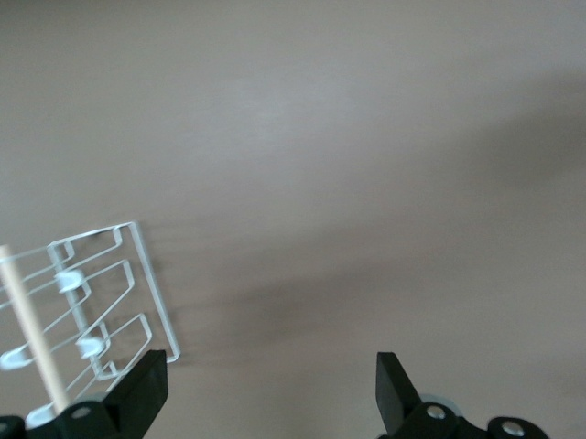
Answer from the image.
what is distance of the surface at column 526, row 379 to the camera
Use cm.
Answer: around 57.5 cm
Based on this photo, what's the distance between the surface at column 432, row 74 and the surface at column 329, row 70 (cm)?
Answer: around 14.7 cm
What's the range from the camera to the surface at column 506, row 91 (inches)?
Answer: around 19.9 in
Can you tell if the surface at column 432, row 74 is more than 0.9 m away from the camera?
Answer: no
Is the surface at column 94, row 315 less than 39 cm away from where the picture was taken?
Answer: no
